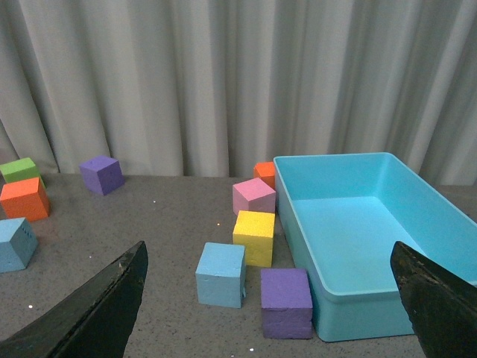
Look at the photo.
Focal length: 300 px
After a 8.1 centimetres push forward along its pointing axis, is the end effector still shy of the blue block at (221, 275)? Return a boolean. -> true
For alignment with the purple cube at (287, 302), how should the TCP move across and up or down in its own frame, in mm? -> In the tool frame, pointing the fingers straight at the purple cube at (287, 302) calls for a shift of 47 millimetres to the right and 218 millimetres down.
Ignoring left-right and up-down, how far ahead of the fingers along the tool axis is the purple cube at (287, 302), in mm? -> 148 millimetres.
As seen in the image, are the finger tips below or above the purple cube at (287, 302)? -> The finger tips appear above the purple cube at (287, 302) in the image.
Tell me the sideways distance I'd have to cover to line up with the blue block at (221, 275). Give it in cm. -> 3.0 centimetres to the left, approximately.
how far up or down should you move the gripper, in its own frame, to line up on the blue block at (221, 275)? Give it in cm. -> The TCP, moving up or down in the gripper frame to center on the blue block at (221, 275), needs to go 22.0 centimetres down.
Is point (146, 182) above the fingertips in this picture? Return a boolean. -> True.
